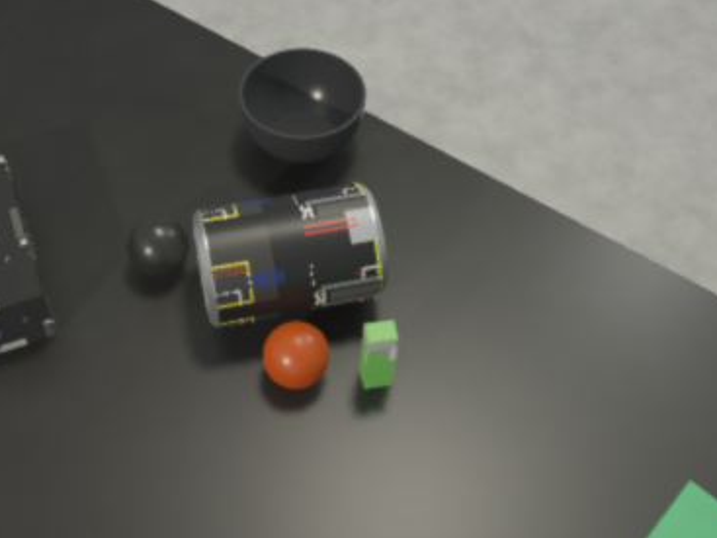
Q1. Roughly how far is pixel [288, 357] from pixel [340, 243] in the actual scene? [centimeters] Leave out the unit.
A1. 7.3

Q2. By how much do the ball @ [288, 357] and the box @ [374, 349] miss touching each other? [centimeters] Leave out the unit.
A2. 1.9

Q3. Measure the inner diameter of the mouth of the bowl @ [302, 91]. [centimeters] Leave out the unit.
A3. 8.4

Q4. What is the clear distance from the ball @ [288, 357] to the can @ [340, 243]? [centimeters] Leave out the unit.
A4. 0.7

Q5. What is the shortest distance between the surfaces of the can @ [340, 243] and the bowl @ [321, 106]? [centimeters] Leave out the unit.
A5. 4.5

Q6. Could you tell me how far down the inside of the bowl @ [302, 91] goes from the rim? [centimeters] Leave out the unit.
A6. 4.5

